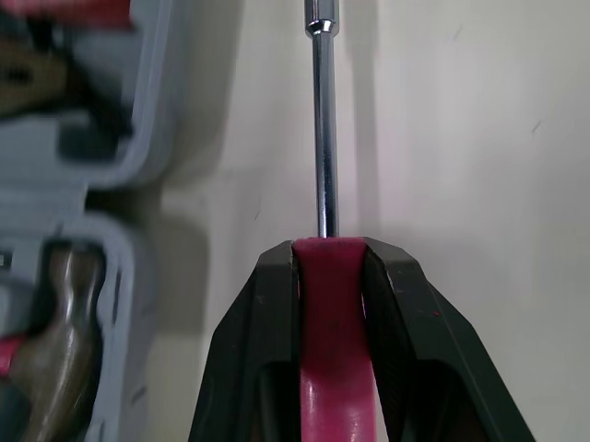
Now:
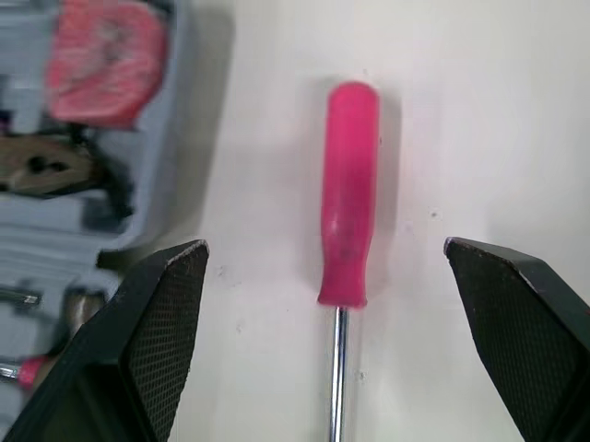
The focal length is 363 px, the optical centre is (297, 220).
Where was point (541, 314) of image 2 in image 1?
on the gripper
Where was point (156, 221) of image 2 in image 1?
[163, 148]
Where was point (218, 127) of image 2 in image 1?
[239, 25]
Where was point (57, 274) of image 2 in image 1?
[30, 226]
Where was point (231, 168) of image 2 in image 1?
[259, 78]
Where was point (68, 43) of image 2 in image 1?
out of view
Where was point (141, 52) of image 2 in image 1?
out of view
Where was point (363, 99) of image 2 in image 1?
out of view
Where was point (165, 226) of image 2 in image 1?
[174, 158]
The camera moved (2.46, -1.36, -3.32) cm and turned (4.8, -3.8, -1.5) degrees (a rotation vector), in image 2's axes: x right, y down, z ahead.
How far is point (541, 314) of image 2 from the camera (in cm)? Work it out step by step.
In image 1: it moves with the camera, so can't triangulate
Depth by eye ≈ 6.5 cm
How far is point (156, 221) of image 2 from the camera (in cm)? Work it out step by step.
In image 1: (163, 148)
Lens distortion: small
Corrected for the turn = (163, 148) rotated by (-4.8, 3.8, 1.5) degrees = (193, 177)
Parallax in y = 177 - 221 = -44 px
Pixels from centre = 177 - 220 = -43 px
Depth = (focal length × move down - pixels from centre × move ahead) / parallax = (363 × (-1.36) - (-43) × (-3.32)) / (-44) = (-493.68 - 142.76) / (-44) = -636.44 / (-44) = 14.5 cm
